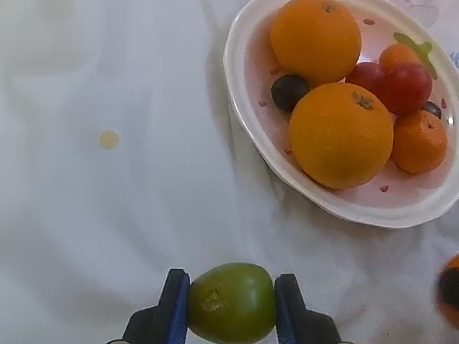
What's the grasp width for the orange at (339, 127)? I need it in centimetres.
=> That'd be about 5.9 cm.
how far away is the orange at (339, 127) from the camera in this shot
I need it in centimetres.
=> The camera is 17.9 cm from the orange at (339, 127).
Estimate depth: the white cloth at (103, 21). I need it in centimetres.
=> 19.5 cm or so.
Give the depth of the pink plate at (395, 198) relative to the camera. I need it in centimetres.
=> Estimated at 21.6 cm.
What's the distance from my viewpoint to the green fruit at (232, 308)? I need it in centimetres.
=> It's about 10.5 cm away.
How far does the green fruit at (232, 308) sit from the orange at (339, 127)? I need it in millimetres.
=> Around 115 mm.
